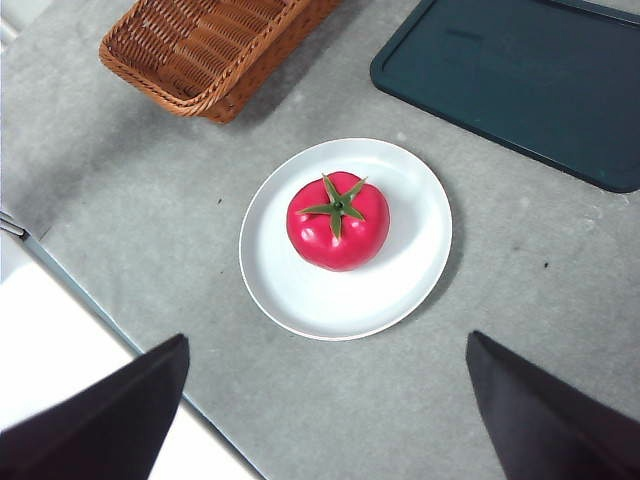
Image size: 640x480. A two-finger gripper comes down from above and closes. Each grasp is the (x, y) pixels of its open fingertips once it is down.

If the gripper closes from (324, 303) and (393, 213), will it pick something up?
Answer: No

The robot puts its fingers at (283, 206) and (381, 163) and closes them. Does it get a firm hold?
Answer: No

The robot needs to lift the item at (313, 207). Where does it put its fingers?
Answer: [[291, 253], [386, 192]]

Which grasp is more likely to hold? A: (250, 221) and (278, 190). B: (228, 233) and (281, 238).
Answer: B

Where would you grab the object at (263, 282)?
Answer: [[236, 220], [284, 217]]

